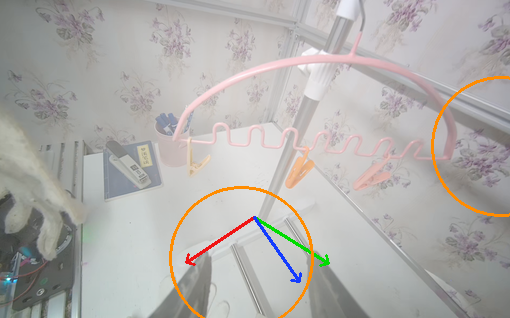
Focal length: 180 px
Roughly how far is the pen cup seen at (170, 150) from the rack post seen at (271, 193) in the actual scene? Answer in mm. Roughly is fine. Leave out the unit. 337
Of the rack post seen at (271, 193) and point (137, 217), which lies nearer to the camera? rack post seen at (271, 193)
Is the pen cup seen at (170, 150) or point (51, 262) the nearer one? point (51, 262)
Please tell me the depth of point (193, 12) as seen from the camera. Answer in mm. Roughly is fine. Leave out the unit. 523
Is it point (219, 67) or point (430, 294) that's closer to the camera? point (430, 294)
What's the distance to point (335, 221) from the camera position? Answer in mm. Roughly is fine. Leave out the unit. 565
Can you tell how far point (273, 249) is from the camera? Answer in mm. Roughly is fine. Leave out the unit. 461
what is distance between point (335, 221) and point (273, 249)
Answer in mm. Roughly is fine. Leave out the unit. 231
